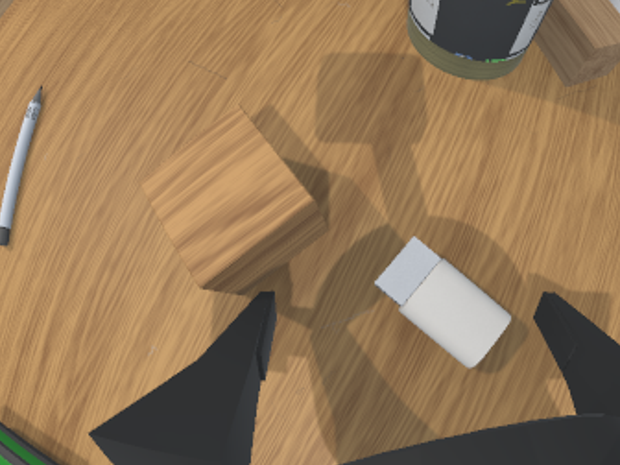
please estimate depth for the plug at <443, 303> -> 0.124 m
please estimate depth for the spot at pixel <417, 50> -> 0.162 m
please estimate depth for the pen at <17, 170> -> 0.179 m
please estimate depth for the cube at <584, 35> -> 0.120 m
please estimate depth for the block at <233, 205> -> 0.114 m
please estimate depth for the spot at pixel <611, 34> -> 0.117 m
